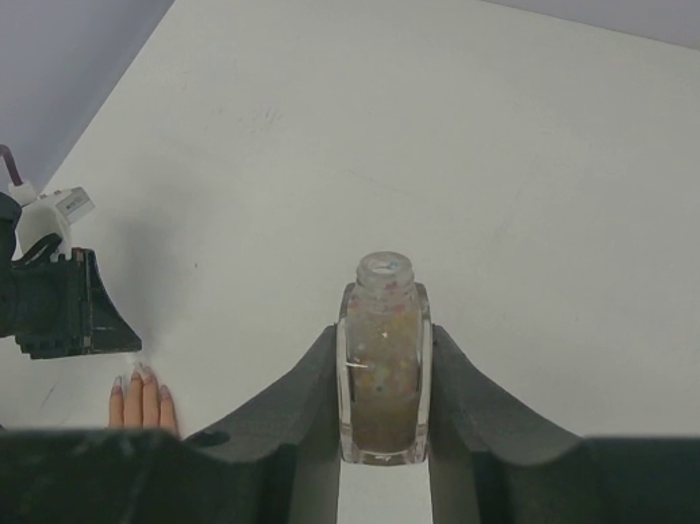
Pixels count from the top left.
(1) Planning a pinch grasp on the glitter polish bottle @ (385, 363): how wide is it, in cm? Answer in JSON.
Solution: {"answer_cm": 2.0}
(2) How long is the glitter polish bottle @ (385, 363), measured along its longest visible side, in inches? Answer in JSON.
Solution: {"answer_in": 1.9}
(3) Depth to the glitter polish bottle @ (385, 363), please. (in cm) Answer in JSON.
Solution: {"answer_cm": 11.3}
